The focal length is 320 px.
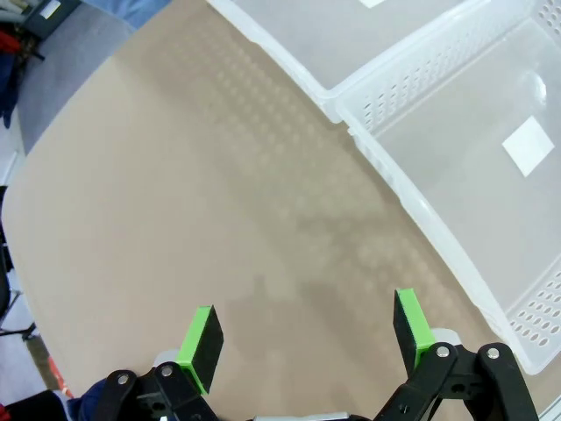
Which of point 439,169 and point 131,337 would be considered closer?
point 439,169

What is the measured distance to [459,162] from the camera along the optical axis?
0.739 ft

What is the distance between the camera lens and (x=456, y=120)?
22.9cm

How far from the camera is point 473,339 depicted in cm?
21.1

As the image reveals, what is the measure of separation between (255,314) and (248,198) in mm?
95

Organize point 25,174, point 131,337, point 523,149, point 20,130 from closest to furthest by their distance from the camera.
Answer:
point 523,149 → point 131,337 → point 25,174 → point 20,130

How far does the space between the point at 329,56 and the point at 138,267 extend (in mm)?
262

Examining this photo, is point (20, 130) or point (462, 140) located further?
point (20, 130)

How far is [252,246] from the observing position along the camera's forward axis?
257 mm

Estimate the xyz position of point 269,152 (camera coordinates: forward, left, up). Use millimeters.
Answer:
(261, 11, 53)

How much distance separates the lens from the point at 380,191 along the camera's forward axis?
0.239m

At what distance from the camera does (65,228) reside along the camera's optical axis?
30.4 cm

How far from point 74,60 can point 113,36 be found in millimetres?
343

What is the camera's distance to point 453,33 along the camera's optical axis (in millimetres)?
178

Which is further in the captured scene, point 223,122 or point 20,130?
point 20,130

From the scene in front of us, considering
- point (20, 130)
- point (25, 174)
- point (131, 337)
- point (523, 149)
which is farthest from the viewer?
point (20, 130)

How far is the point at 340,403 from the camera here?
0.750 ft

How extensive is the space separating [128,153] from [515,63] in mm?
394

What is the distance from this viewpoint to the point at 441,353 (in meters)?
0.087

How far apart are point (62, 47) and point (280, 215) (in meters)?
2.414

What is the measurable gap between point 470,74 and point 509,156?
0.081m

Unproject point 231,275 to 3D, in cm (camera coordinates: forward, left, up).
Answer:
(25.8, 4.2, -5.0)

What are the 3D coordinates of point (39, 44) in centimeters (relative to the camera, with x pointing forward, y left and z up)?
(173.7, 195.1, 137.9)
